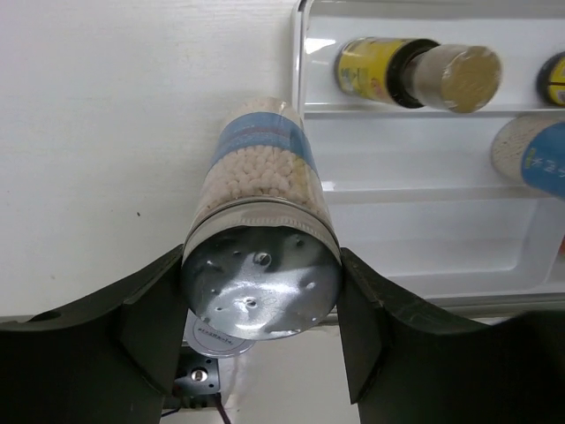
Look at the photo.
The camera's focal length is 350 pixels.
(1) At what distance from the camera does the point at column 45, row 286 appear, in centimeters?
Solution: 35.5 cm
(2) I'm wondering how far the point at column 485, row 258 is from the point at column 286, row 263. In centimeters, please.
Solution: 35.1 cm
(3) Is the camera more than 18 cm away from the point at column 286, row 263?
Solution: No
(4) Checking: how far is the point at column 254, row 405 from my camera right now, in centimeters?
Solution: 44.4 cm
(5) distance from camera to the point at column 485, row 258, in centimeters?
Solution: 38.0 cm
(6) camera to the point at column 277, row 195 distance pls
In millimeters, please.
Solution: 125 mm
